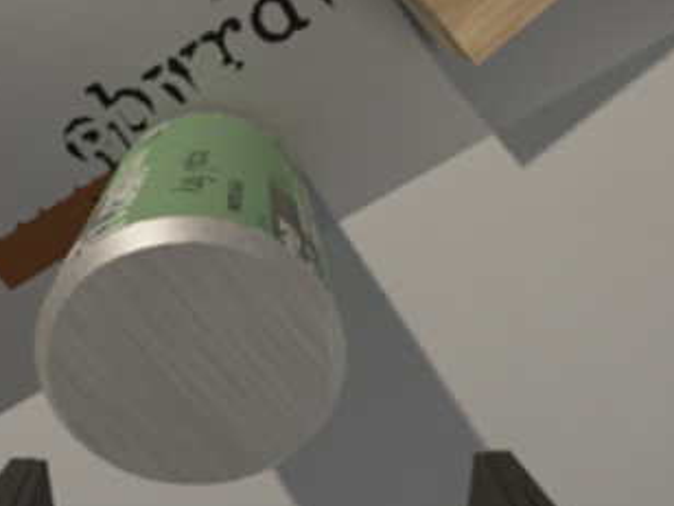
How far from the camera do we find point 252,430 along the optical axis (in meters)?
0.17

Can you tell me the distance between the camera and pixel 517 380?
12.17 inches

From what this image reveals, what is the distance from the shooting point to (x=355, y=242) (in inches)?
10.75

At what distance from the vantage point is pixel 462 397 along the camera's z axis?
0.31 meters

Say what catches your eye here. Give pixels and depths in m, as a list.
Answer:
- can (195,309): 0.153 m

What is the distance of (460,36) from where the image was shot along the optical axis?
0.20 m
